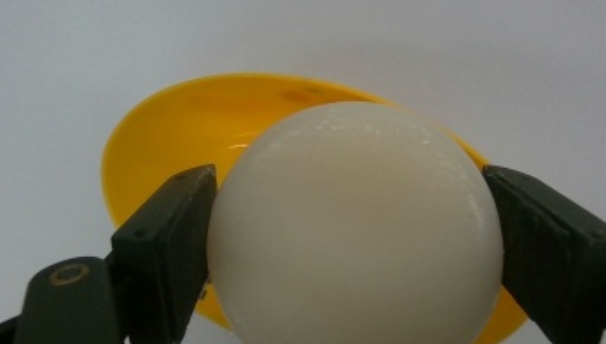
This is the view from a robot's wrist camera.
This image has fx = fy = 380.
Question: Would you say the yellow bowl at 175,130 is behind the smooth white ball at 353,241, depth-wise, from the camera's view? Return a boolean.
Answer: True

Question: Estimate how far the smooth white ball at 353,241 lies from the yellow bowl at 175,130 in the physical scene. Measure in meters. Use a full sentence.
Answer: The straight-line distance between the yellow bowl at 175,130 and the smooth white ball at 353,241 is 0.070m.

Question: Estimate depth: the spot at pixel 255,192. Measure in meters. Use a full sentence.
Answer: Measured from the camera, the spot at pixel 255,192 is 0.083m away.

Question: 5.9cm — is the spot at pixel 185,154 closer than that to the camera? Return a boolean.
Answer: False

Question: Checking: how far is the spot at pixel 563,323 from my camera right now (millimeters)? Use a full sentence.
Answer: Measured from the camera, the spot at pixel 563,323 is 67mm away.

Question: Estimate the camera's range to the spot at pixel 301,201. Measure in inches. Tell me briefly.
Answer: The spot at pixel 301,201 is at a depth of 3.2in.

